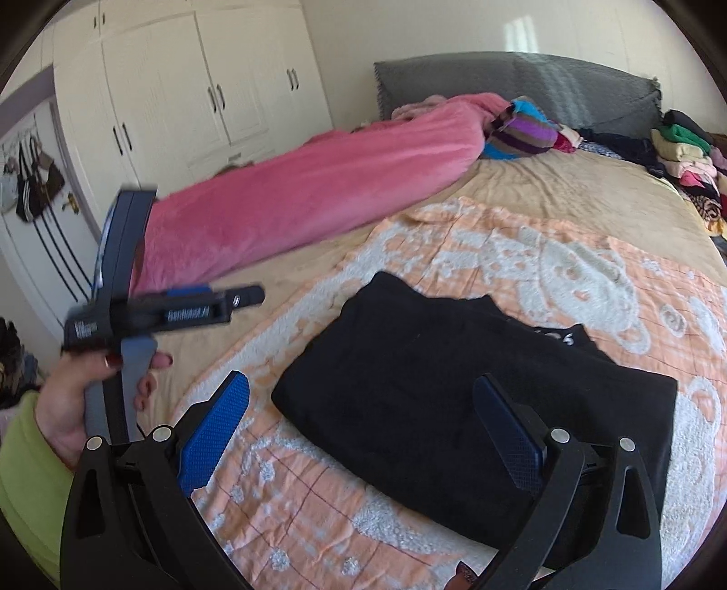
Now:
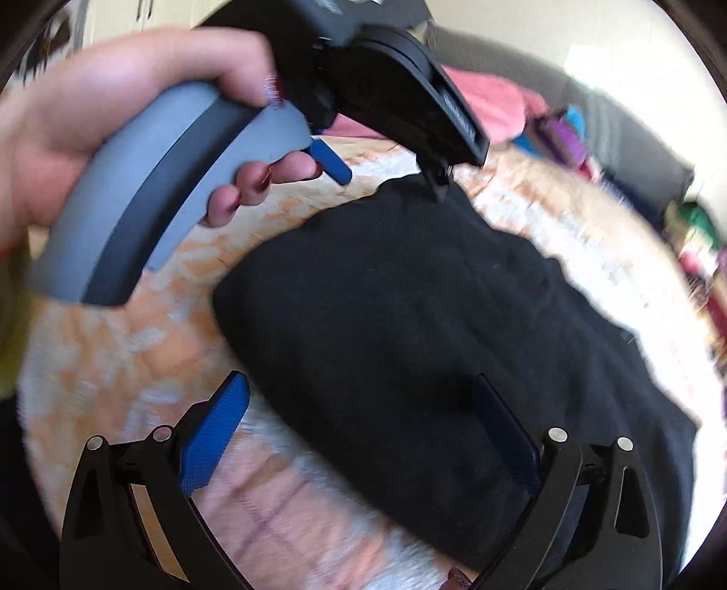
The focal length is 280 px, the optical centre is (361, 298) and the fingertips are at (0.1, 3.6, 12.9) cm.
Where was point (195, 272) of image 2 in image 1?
[260, 383]
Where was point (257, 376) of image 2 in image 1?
[304, 430]
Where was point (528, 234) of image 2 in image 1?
[477, 277]
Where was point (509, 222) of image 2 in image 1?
[460, 272]
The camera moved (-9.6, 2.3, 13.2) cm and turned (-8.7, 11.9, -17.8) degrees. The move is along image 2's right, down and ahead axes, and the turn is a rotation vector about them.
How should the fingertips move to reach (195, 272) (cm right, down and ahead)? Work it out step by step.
Match in image 1: (260, 383)
Lens distortion: too large to triangulate
Depth by eye ≈ 15.3 cm
Right of the camera ≈ -10.4 cm
Down from the camera ≈ -1.6 cm
From the fingertips = (right, down, depth) - fingertips = (-10.4, -1.6, 15.3) - (0.1, 3.6, 12.9) = (-10.5, -5.2, 2.4) cm
Between the fingers? no
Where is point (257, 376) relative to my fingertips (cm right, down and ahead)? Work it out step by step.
Match in image 1: (304, 430)
Lens distortion: too large to triangulate
Depth by eye ≈ 11.1 cm
Right of the camera ≈ -4.4 cm
Down from the camera ≈ 3.3 cm
From the fingertips = (right, down, depth) - fingertips = (-4.4, 3.3, 11.1) - (0.1, 3.6, 12.9) = (-4.5, -0.3, -1.8) cm
Between the fingers? maybe
